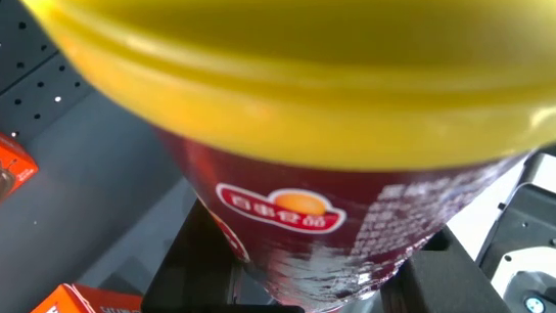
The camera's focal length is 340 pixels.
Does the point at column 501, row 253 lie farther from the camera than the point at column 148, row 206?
yes
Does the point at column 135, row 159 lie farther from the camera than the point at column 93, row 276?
yes
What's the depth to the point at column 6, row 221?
approx. 29.3 cm
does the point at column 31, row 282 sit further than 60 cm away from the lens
no
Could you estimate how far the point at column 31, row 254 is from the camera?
approx. 28.0 cm
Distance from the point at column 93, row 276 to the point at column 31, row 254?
approx. 6.2 cm
